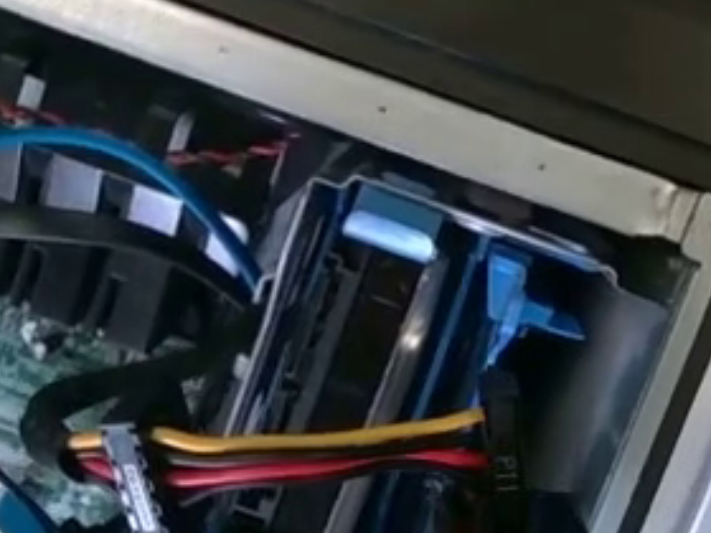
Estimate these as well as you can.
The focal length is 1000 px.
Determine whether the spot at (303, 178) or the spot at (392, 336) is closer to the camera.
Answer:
The spot at (392, 336), I think.
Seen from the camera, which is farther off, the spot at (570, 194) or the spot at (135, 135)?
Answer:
That would be the spot at (135, 135).
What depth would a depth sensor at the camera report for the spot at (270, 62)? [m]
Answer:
0.163m from the camera.
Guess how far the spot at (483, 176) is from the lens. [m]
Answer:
Roughly 0.163m.
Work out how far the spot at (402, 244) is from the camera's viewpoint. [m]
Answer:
Its depth is about 0.176m.
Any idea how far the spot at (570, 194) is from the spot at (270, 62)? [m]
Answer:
approx 0.054m
